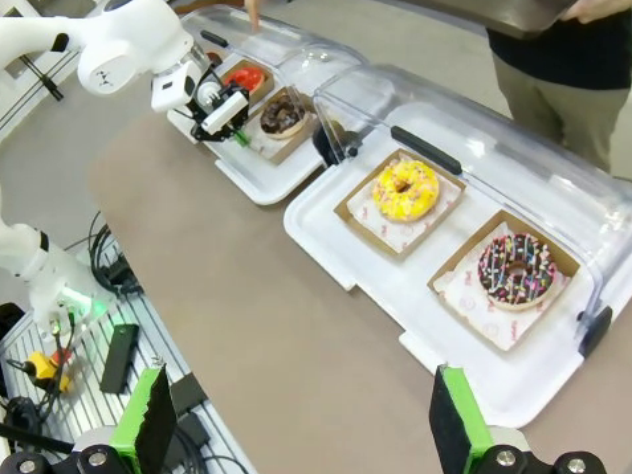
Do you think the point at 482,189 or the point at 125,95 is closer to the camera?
The point at 482,189
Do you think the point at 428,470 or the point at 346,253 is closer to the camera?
The point at 428,470
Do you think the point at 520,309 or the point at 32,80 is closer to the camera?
The point at 520,309
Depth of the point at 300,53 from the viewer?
66.6 cm
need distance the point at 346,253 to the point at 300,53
29.7 cm
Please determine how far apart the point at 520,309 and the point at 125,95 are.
309.7 cm
